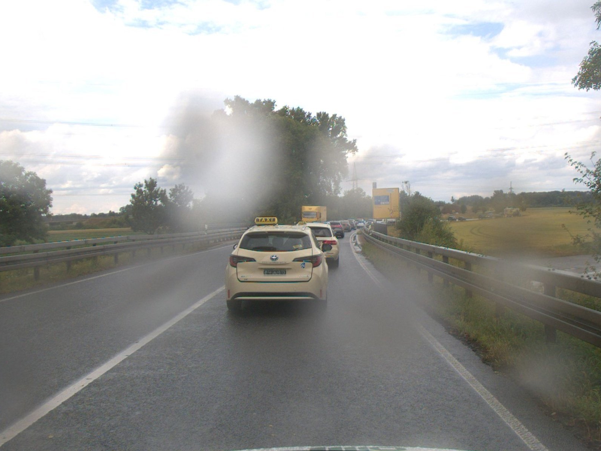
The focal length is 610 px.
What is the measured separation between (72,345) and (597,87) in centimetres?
1185

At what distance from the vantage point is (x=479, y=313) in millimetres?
9283

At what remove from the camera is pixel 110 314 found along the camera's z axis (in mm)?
10272

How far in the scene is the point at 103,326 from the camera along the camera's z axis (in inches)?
357

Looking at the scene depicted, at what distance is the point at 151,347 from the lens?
7.61 metres

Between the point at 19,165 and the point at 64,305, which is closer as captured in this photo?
the point at 64,305

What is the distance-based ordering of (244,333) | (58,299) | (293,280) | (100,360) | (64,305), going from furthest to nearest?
(58,299) > (64,305) > (293,280) > (244,333) > (100,360)

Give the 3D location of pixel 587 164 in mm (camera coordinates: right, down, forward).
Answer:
(4279, -873, 8875)

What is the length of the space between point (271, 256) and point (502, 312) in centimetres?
365

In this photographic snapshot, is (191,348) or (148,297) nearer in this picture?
(191,348)

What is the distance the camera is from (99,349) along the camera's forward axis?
7415 mm

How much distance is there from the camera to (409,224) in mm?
33193

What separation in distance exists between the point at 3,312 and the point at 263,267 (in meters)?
4.56

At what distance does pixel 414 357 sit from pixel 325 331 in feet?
10.0

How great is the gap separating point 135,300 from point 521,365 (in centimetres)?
807

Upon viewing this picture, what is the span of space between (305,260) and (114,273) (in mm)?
9690

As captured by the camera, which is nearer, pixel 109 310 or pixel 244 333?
pixel 244 333

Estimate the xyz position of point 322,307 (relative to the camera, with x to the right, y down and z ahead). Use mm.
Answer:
(354, 1259, 9796)

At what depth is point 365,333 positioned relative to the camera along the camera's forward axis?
8.34 meters

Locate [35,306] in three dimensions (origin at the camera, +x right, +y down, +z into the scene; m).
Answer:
(-4.84, 1.42, 11.32)

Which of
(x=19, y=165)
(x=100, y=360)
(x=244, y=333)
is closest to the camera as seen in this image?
(x=100, y=360)

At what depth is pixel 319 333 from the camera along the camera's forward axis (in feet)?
27.3

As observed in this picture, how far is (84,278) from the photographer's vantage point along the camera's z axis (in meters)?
16.7
